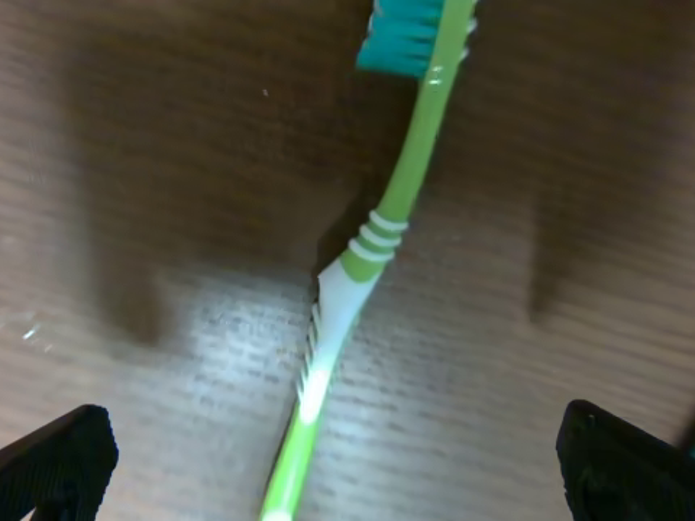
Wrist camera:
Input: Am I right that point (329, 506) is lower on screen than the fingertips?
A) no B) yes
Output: B) yes
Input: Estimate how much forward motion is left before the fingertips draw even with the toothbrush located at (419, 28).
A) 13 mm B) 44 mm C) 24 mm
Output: C) 24 mm
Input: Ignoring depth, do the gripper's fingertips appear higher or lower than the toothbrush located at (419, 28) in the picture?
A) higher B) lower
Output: B) lower
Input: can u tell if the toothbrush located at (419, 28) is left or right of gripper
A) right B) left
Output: A) right
